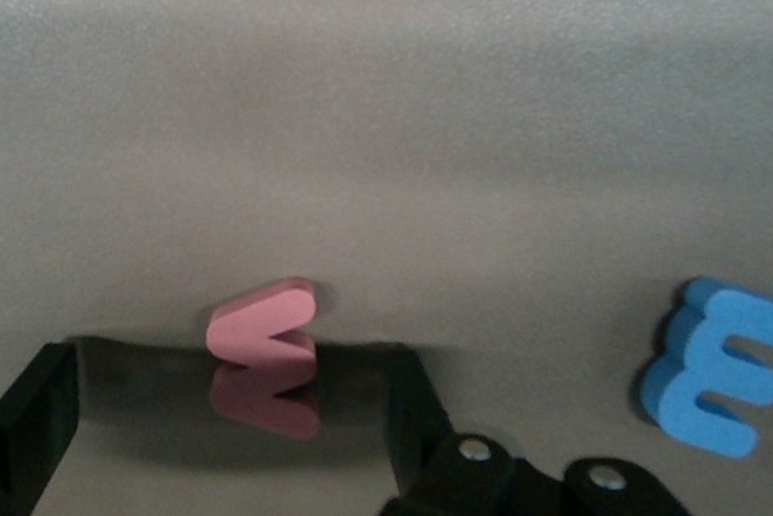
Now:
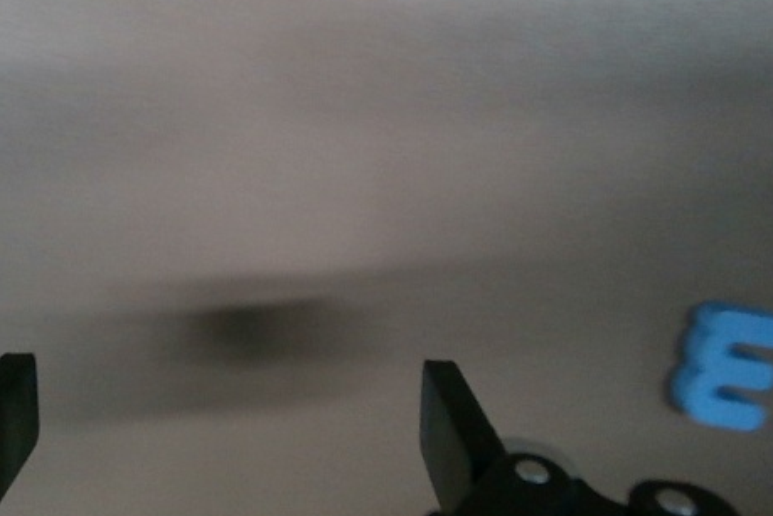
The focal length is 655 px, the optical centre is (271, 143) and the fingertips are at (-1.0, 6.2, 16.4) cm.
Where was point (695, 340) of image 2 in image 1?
[681, 325]
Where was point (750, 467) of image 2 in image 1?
[735, 511]
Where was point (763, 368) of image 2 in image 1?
[762, 374]
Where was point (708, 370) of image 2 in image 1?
[692, 367]
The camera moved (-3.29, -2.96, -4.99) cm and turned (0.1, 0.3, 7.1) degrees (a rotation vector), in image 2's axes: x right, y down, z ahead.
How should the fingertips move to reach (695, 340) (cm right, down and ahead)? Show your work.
Match in image 1: (681, 325)
Lens distortion: small
Without the rotation = (681, 325) rotated by (-0.1, -0.3, -7.1) degrees = (696, 274)
Disparity in y = 274 - 340 = -66 px
Pixels from centre = 274 - 143 = 131 px
Depth = (focal length * move down - pixels from centre * move ahead) / disparity = (655 * (-2.96) - 131 * (-4.99)) / (-66) = (-1938.8 - (-653.69)) / (-66) = -1285.11 / (-66) = 19.5 cm
Right of the camera: about 12.8 cm
Down from the camera: about 5.9 cm
Offset = (right, down, depth) - fingertips = (12.8, 5.9, 19.5) - (-1.0, 6.2, 16.4) = (13.8, -0.3, 3.1) cm
Between the fingers? no
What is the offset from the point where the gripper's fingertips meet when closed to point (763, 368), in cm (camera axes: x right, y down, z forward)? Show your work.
Match in image 1: (762, 374)
Lens distortion: small
Without the rotation = (762, 374) rotated by (-0.1, -0.3, -7.1) degrees = (782, 312)
Disparity in y = 312 - 368 = -56 px
Pixels from centre = 312 - 143 = 169 px
Depth = (focal length * move down - pixels from centre * move ahead) / disparity = (655 * (-2.96) - 169 * (-4.99)) / (-56) = (-1938.8 - (-843.31)) / (-56) = -1095.49 / (-56) = 19.6 cm
Right of the camera: about 14.9 cm
Down from the camera: about 6.8 cm
Offset = (right, down, depth) - fingertips = (14.9, 6.8, 19.6) - (-1.0, 6.2, 16.4) = (15.9, 0.6, 3.2) cm
Between the fingers? no
